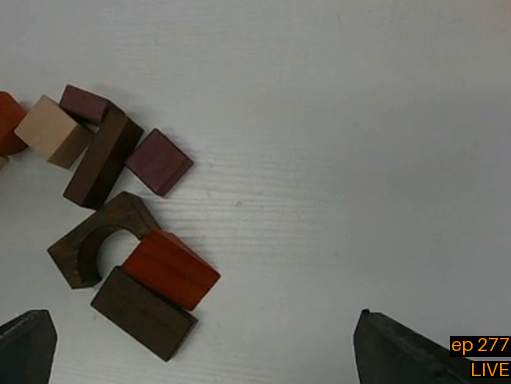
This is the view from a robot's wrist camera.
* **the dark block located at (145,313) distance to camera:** 0.328 m.
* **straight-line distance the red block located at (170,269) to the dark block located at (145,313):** 0.032 m.
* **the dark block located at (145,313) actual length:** 0.059 m.
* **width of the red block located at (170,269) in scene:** 0.031 m.
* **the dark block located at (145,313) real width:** 0.029 m.
